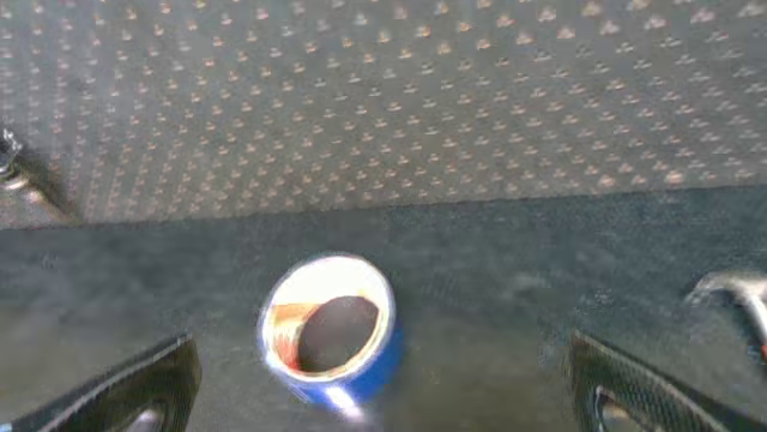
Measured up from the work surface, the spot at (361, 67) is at 14 cm.
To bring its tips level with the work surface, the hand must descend 18 cm.
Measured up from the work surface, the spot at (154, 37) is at 18 cm.
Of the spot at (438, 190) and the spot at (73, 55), the spot at (438, 190) is lower.
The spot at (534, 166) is 3 cm above the work surface.
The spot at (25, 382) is 0 cm above the work surface.
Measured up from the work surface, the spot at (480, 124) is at 8 cm.
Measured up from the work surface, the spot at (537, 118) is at 8 cm.
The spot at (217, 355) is 0 cm above the work surface.
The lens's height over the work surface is 28 cm.
